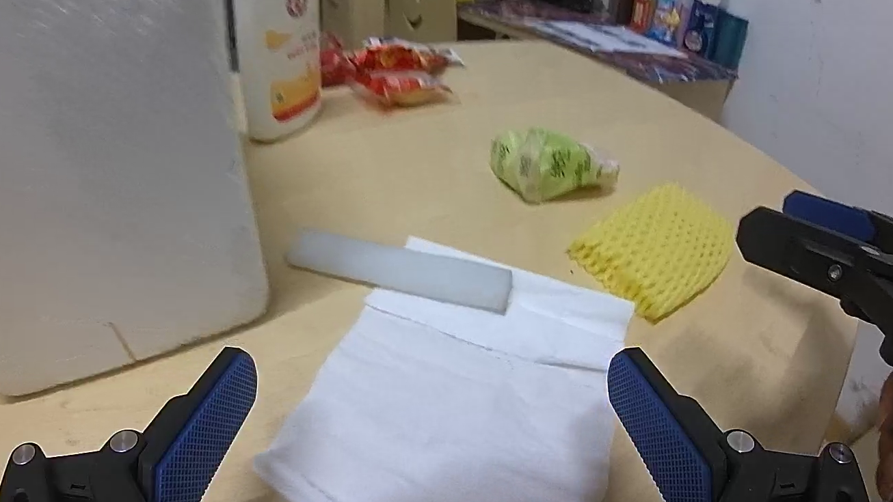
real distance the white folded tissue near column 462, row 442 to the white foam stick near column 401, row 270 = 85 mm
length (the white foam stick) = 106 mm
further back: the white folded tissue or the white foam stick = the white foam stick
